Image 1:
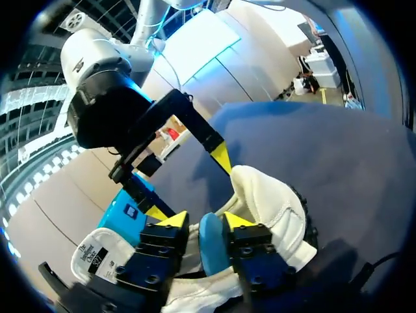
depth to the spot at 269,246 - 6.1 centimetres
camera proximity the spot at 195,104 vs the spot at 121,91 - The spot at 121,91
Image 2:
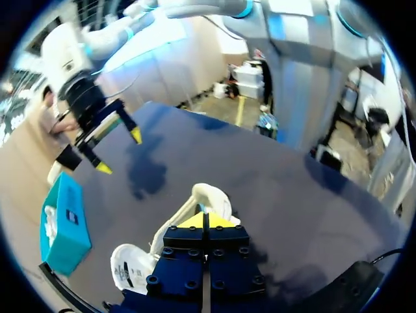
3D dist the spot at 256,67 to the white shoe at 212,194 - 240.7 centimetres
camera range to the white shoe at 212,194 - 17.7 centimetres
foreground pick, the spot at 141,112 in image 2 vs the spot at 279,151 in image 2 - The spot at 279,151 in image 2
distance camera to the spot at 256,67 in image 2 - 180.8 centimetres
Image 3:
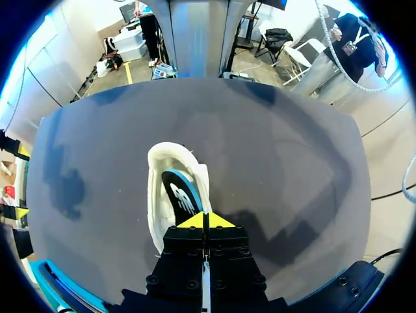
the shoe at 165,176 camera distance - 15.2 centimetres
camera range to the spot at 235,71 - 141.9 centimetres
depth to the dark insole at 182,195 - 14.7 centimetres
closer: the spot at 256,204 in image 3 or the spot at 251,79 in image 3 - The spot at 256,204 in image 3
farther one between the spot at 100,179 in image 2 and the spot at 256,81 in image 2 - The spot at 256,81 in image 2
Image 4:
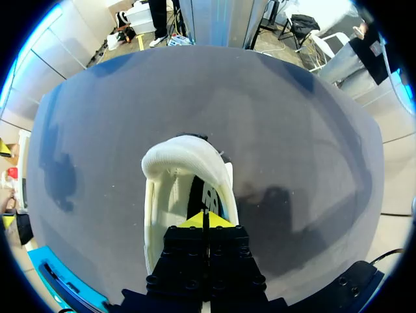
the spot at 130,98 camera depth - 20.2 centimetres
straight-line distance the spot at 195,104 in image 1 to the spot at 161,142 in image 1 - 86.6 centimetres
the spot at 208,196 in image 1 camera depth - 31.2 centimetres
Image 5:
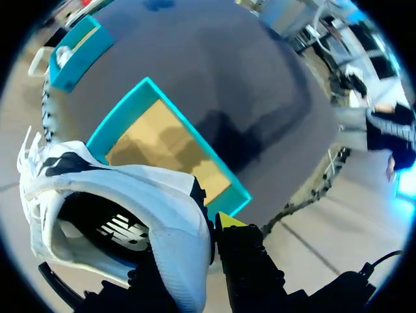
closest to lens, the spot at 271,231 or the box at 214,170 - The box at 214,170
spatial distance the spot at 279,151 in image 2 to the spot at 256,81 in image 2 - 198.4 centimetres
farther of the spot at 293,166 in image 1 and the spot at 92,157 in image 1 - The spot at 92,157 in image 1
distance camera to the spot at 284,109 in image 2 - 57.3 centimetres
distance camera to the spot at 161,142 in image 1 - 230.7 centimetres
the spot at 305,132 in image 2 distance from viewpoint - 52.7 centimetres
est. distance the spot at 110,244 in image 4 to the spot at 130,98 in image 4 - 26.8 centimetres
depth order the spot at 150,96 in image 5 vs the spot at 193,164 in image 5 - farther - The spot at 193,164 in image 5
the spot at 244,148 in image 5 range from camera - 43.0 centimetres
